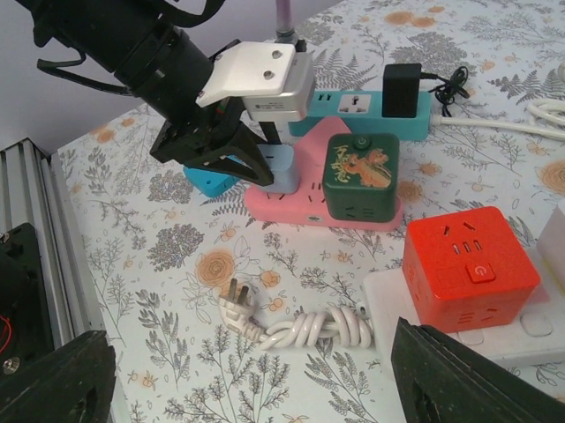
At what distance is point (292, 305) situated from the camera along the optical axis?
0.34 m

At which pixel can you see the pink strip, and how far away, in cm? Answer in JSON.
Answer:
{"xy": [292, 207], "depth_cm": 36.2}

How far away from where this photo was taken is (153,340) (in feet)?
1.10

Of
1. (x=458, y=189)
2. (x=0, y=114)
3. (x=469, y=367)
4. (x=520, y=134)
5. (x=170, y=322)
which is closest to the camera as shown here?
(x=469, y=367)

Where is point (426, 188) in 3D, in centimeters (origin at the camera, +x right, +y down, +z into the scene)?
(14.2, -2.3, 38.8)

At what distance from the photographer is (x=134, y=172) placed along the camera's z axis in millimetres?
489

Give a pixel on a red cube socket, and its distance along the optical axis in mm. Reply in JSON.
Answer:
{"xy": [470, 264], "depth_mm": 234}

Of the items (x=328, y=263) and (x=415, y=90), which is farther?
(x=415, y=90)

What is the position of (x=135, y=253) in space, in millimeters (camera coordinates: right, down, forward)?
(-162, 46, 403)

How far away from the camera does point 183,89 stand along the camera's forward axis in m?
0.27

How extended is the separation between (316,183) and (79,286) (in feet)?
0.91

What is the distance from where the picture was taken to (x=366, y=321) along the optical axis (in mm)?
299

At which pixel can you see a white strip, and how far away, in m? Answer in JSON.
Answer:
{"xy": [531, 330], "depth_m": 0.262}

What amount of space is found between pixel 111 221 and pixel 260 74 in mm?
291

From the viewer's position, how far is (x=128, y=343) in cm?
33.8

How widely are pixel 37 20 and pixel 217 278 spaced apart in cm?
24.9

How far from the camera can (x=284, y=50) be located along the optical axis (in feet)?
0.81

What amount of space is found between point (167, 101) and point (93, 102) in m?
0.42

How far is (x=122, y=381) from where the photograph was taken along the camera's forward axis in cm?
31.7

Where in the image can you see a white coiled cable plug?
(239,304)

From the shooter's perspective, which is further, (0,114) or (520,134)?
(0,114)
